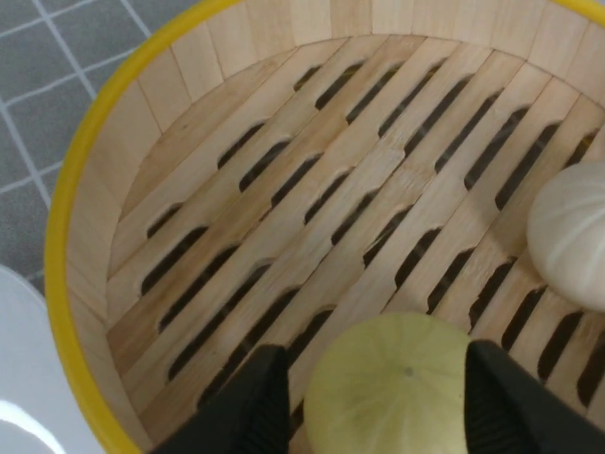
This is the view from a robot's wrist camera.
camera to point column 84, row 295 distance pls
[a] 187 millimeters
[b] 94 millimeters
[a]
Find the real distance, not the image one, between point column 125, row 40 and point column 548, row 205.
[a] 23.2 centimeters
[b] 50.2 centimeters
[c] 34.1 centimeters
[a]
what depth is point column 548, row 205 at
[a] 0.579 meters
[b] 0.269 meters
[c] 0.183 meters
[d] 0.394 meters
[c]
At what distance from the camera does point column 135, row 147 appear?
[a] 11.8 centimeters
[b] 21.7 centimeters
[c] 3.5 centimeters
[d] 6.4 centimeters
[b]
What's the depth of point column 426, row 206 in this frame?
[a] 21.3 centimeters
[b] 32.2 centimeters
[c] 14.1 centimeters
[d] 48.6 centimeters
[a]
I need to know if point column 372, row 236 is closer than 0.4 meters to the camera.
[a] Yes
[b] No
[a]
